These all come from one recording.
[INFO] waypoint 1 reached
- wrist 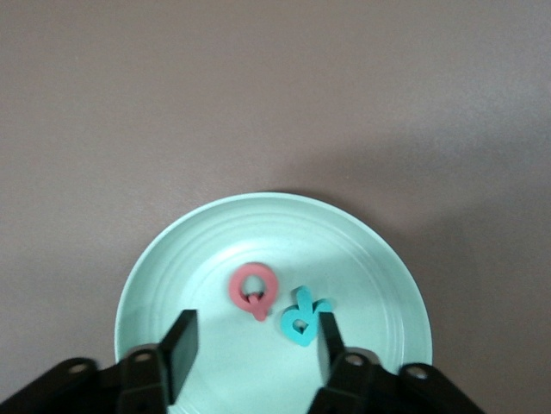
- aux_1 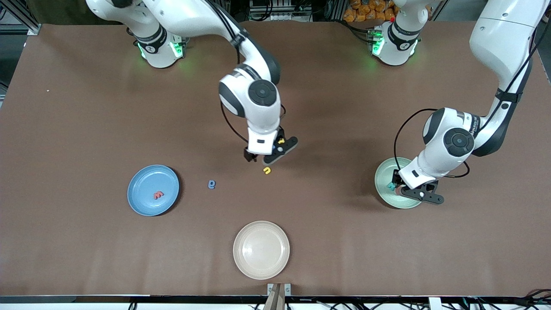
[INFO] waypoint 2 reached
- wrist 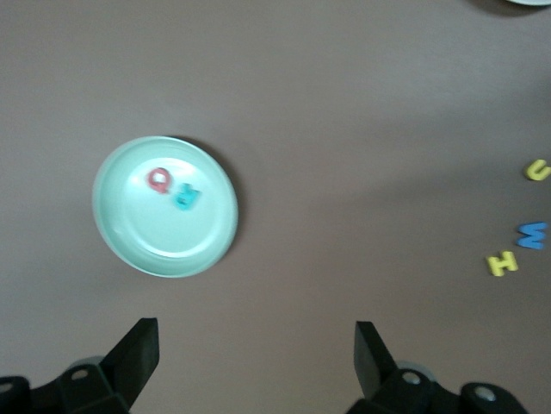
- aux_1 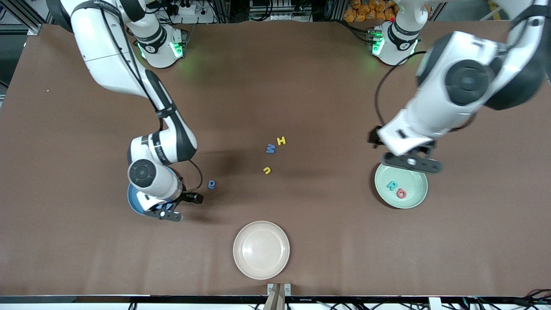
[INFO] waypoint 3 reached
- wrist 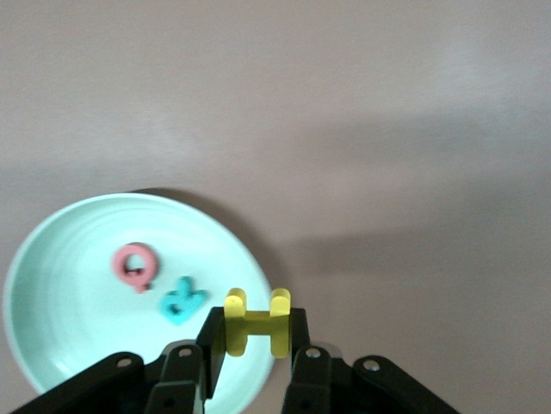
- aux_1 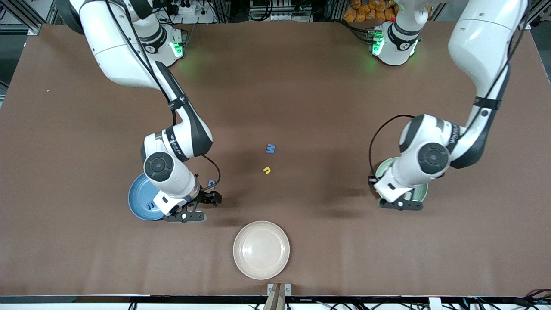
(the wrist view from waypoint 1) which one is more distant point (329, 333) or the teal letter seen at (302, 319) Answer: teal letter seen at (302, 319)
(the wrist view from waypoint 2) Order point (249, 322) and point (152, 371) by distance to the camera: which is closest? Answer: point (152, 371)
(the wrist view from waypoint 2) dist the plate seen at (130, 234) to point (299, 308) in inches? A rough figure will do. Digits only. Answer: 11
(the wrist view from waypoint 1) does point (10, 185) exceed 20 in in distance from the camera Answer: No
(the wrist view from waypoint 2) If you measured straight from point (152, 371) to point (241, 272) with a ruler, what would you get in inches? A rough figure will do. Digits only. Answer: 14
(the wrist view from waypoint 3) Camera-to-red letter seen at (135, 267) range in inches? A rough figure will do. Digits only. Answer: 10
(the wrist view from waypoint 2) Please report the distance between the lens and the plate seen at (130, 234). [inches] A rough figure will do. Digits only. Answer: 19
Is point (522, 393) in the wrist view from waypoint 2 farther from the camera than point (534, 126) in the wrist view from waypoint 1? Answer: Yes
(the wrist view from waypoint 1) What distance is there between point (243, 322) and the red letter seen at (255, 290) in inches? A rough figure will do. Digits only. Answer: 1
